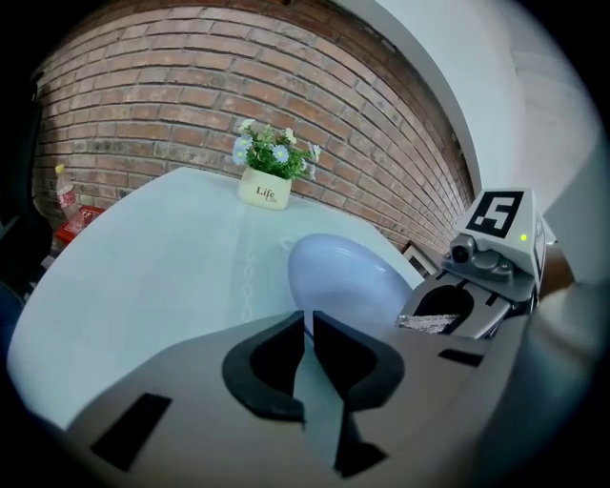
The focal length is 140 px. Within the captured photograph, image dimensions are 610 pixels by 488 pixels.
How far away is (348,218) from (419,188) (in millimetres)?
513

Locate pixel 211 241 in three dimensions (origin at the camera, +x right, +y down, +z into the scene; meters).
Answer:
(-0.128, -0.003, 0.174)

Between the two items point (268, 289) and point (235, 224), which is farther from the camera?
point (235, 224)

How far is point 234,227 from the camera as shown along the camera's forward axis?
0.220 m

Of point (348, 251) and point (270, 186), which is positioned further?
point (270, 186)

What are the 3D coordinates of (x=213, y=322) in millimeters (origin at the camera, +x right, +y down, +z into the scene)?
(-80, 69, 104)

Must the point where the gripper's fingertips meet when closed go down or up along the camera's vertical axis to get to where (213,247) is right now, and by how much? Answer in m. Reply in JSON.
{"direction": "up", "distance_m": 0.048}

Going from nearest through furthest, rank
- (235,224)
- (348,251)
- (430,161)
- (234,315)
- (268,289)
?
(234,315) → (268,289) → (235,224) → (348,251) → (430,161)

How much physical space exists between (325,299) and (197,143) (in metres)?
0.522

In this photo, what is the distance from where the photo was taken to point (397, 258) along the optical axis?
1.448 feet

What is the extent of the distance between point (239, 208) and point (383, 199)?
2.085 ft

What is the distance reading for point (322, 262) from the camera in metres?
0.220

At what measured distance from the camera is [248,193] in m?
0.288

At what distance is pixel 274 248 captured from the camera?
221 millimetres

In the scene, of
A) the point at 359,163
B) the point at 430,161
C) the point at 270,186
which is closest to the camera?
the point at 270,186

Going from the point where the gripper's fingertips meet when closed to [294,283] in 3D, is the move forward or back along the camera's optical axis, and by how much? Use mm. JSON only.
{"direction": "forward", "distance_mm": 65}

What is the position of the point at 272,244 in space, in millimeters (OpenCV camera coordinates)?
(-54, 2, 225)

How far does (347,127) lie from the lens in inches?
15.62

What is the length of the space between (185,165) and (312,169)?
1.297ft

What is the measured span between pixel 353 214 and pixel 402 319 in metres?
0.608

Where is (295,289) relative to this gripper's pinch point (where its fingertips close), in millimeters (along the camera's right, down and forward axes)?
(-20, 2, 59)

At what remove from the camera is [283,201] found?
33.2 centimetres

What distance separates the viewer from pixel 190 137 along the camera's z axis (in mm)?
295

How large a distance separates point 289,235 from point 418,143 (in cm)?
73.7

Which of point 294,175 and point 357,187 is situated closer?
point 294,175

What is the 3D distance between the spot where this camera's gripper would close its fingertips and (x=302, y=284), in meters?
0.069

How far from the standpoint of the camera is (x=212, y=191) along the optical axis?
0.933 feet
